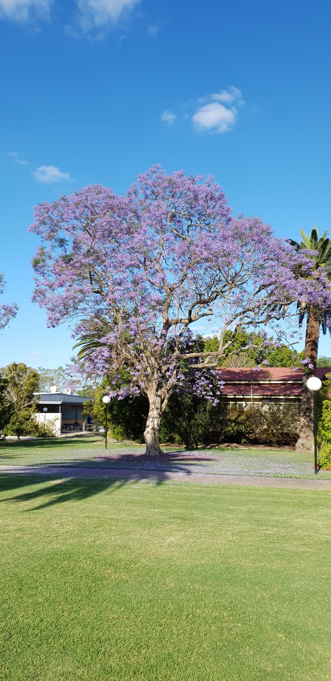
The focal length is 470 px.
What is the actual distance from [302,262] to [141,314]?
22.1ft

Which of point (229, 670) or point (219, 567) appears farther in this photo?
point (219, 567)

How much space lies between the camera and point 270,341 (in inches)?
681

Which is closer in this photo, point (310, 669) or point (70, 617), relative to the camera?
point (310, 669)

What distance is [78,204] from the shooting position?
1778cm

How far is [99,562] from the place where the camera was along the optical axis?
4984 mm

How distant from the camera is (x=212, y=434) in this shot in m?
25.8

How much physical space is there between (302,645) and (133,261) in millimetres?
15097

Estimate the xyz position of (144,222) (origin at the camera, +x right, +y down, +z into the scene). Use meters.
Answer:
(-0.80, -4.55, 18.03)

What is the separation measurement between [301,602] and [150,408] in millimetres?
15221

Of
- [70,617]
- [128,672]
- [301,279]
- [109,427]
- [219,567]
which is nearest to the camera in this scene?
[128,672]

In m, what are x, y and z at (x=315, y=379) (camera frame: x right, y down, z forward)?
(4.08, 1.05, 12.68)

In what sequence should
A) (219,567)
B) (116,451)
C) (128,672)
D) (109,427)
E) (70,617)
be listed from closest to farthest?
1. (128,672)
2. (70,617)
3. (219,567)
4. (116,451)
5. (109,427)

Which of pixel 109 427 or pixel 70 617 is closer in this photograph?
pixel 70 617

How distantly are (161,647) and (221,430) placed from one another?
22455 mm

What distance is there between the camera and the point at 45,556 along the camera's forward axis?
5145 millimetres

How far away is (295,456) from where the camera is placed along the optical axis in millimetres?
19406

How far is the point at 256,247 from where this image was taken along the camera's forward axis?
17484 mm

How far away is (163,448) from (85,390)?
14827 mm

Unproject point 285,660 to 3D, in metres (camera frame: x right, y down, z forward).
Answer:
(0.82, 2.18, 3.18)

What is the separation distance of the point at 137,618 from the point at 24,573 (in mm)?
1502

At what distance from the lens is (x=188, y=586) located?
14.3ft

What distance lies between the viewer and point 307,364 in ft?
66.3
